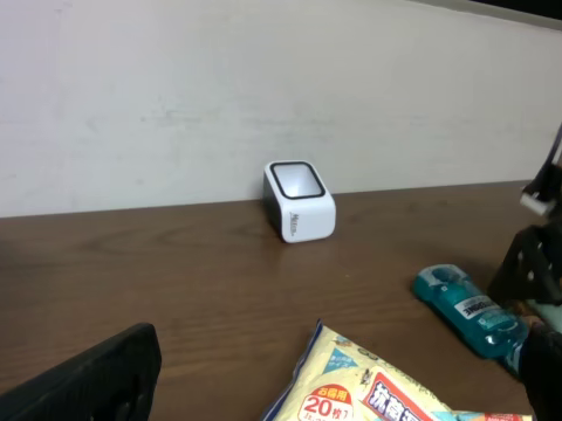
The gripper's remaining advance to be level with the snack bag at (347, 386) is 133 millimetres.
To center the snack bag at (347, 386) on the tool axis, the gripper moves 8 millimetres to the right and 179 millimetres down.
